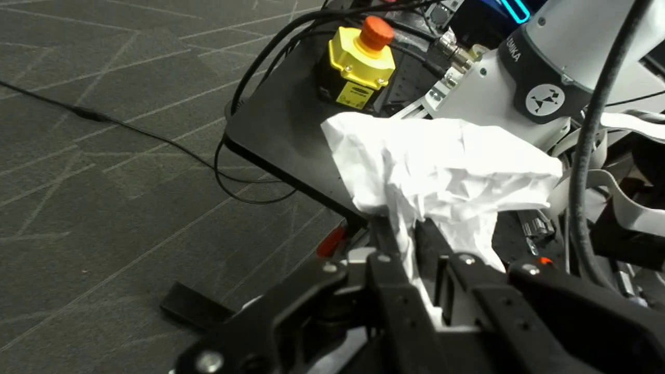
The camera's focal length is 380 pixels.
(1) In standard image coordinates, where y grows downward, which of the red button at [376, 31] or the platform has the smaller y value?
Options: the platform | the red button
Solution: the red button
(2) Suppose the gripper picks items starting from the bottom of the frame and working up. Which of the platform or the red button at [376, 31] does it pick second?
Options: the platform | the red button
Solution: the red button
